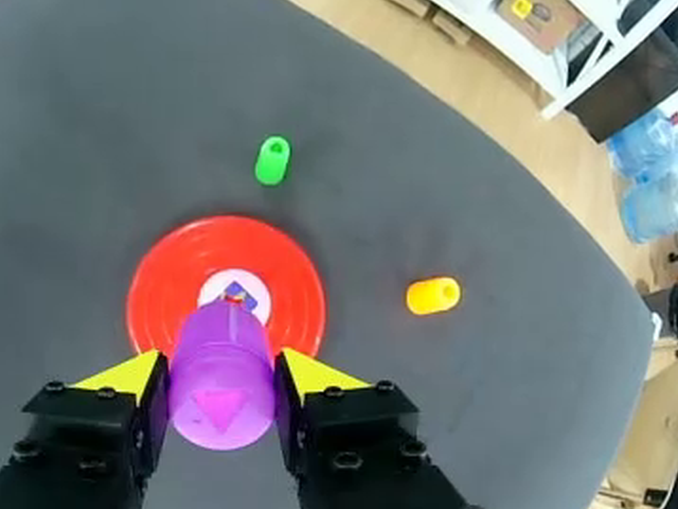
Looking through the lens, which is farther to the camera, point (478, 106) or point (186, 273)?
point (478, 106)

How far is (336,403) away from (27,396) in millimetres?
349

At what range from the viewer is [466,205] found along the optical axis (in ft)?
1.44

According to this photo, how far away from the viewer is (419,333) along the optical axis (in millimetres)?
394

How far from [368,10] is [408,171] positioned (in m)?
1.27

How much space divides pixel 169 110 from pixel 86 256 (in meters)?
0.17

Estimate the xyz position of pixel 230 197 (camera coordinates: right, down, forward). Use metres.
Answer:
(-0.101, -0.053, 0.361)

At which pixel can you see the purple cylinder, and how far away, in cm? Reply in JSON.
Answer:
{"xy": [222, 371], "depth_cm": 9.6}

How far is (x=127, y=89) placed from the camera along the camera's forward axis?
1.143ft

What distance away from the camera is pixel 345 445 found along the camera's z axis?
0.08 meters

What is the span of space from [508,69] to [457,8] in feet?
1.16

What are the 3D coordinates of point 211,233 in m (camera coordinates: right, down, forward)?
(-0.108, -0.017, 0.328)

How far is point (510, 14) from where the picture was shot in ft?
4.29

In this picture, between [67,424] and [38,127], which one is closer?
[67,424]

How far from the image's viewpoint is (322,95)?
0.41 m

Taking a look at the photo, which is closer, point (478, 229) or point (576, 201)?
point (478, 229)

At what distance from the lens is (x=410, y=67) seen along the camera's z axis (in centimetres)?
134.2

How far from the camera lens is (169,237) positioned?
318 millimetres
